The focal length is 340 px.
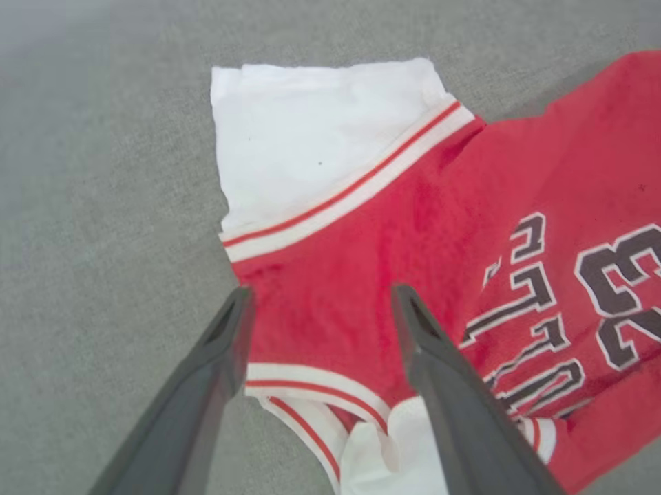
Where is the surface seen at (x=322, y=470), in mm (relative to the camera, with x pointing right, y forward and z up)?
(-5, 196, -128)

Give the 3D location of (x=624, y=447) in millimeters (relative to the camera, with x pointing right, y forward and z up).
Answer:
(163, 184, -111)

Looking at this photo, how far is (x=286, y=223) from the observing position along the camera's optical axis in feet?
0.622

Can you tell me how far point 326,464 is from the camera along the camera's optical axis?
19.3cm

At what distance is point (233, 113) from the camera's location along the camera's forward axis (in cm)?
21.1

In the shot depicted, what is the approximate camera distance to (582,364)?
0.653 feet

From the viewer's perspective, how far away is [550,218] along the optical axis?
203 mm

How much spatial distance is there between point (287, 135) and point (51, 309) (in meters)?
0.177

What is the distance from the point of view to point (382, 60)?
0.709 ft

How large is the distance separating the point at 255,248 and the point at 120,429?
0.132 meters

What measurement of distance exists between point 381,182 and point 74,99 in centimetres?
21.2

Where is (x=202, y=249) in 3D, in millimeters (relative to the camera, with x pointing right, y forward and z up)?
(-76, 201, -1)

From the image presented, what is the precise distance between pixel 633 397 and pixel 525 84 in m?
0.199

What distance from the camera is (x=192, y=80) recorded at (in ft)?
0.712

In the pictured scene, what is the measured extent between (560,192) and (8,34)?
403mm

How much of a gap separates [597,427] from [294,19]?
31.2 cm

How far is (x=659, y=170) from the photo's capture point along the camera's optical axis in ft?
0.654

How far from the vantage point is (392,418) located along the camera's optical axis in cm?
17.6
